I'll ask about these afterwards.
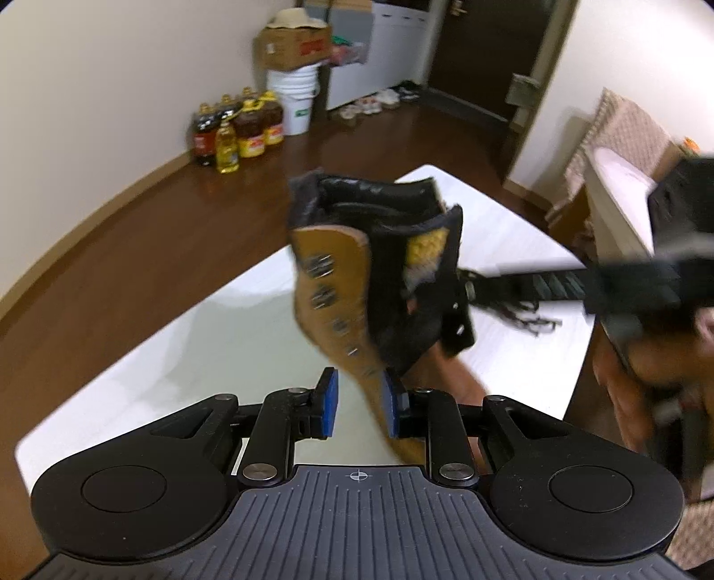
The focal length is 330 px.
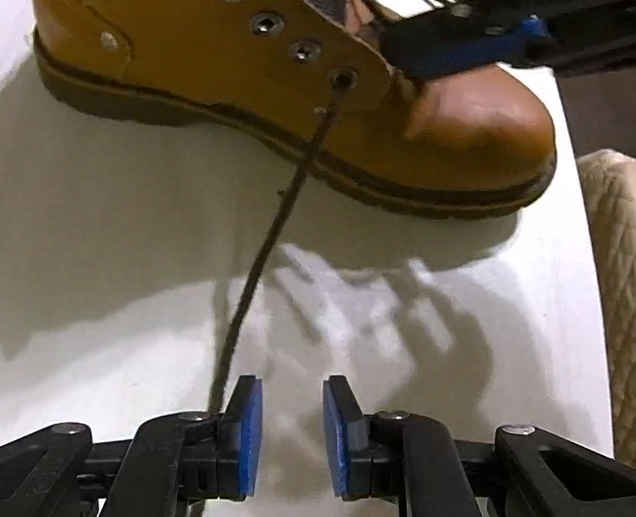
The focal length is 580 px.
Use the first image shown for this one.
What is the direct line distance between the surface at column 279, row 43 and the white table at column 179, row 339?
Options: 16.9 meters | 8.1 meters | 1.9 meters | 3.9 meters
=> 1.9 meters
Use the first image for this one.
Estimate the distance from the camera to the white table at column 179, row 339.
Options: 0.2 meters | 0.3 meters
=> 0.3 meters
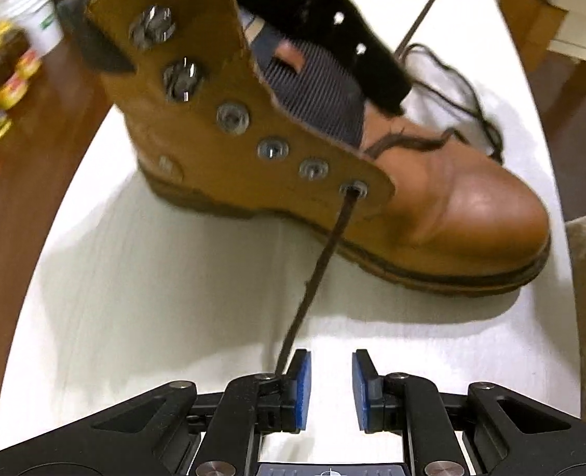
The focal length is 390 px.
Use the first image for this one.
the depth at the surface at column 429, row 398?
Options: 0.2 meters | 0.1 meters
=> 0.1 meters
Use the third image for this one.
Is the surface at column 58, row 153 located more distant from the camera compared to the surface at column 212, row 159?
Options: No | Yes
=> Yes
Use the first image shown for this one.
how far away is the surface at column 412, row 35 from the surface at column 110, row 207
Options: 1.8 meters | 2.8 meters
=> 2.8 meters
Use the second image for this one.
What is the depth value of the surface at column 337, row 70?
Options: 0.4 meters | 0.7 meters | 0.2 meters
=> 0.2 meters
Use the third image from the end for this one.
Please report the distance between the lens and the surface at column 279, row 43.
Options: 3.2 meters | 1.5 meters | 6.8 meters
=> 1.5 meters
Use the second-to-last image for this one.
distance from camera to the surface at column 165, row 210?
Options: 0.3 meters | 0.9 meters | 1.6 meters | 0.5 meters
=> 0.3 meters
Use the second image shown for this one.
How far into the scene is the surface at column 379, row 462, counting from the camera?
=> 0.1 meters
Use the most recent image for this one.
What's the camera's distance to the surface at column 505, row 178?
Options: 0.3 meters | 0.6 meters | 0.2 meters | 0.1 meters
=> 0.2 meters
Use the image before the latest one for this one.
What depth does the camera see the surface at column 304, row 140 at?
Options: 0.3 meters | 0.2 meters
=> 0.3 meters
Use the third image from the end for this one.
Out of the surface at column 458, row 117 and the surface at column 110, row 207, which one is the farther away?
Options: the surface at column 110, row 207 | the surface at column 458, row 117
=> the surface at column 458, row 117
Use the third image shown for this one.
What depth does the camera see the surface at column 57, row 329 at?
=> 0.2 meters
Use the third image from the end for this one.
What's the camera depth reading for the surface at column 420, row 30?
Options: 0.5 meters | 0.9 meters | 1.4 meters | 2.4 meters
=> 2.4 meters
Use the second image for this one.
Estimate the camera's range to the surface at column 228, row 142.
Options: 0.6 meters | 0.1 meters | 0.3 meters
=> 0.3 meters
